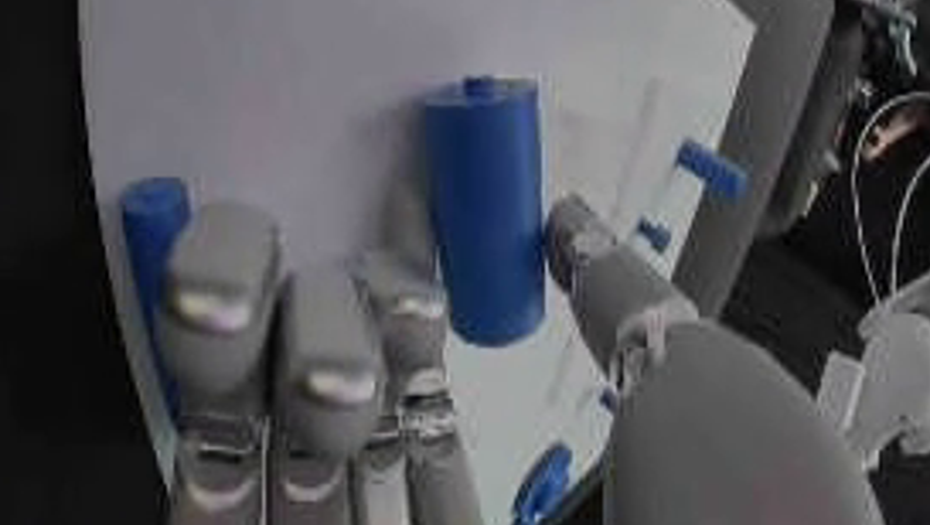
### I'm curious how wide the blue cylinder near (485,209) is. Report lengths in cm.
3.4 cm

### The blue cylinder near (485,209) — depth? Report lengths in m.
0.127 m

